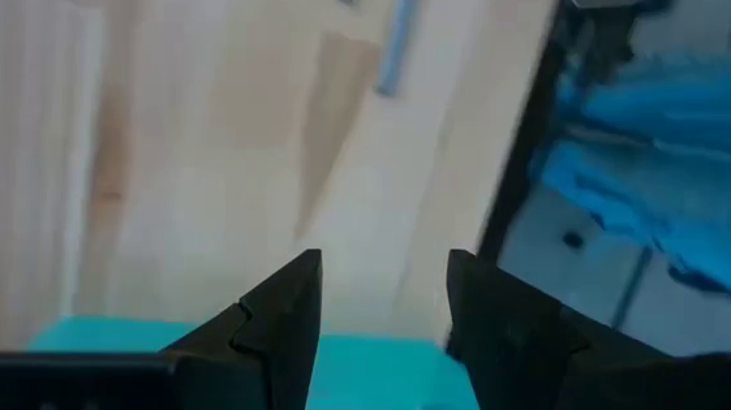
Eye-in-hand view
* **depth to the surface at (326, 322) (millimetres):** 266
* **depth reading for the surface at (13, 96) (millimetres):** 175
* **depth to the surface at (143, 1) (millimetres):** 181
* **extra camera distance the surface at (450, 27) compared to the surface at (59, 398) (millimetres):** 199
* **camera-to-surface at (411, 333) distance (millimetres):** 293
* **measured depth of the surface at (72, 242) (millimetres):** 200
